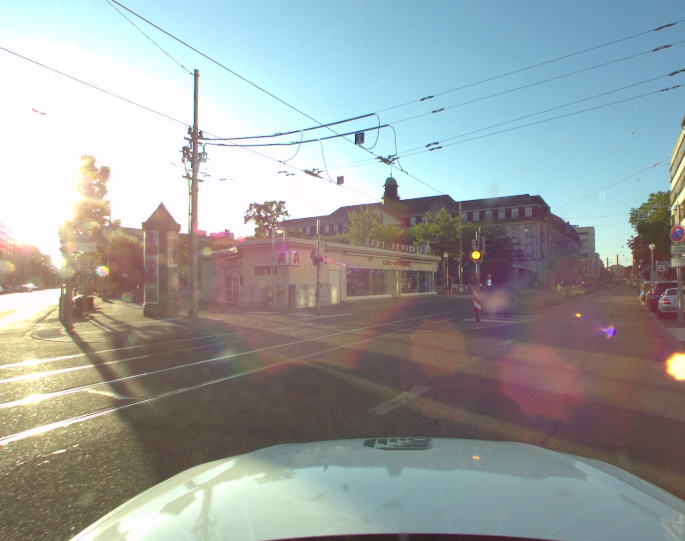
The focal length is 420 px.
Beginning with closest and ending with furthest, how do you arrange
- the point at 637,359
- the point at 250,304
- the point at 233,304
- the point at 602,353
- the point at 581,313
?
the point at 637,359
the point at 602,353
the point at 581,313
the point at 250,304
the point at 233,304

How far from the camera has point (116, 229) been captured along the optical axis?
2498 cm

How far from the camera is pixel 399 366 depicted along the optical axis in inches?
275

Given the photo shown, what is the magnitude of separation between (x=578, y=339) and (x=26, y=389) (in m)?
10.8

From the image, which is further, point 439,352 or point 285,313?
point 285,313

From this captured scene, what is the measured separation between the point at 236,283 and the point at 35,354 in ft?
74.7

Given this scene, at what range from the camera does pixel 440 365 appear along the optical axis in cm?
706

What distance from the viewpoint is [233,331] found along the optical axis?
12709 mm

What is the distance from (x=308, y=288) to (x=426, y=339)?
51.5 feet

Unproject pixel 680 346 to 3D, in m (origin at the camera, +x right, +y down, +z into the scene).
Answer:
(7.70, 1.70, 8.66)

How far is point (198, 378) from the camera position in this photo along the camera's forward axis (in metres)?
6.61

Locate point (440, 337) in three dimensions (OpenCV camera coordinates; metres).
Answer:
(2.53, 1.69, 10.39)

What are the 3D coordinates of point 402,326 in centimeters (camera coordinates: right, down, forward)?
(202, 179, 1345)

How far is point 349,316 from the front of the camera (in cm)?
1758

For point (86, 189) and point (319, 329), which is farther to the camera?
point (86, 189)

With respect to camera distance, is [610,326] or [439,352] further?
[610,326]

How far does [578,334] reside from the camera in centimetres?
1069

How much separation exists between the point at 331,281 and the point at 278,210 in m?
19.7

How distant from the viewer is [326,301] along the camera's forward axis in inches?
1057

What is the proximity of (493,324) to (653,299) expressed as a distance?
1290cm

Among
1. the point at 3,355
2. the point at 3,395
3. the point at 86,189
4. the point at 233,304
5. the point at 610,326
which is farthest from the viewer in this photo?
the point at 233,304

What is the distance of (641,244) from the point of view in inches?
2614

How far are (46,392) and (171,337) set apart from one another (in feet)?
19.0
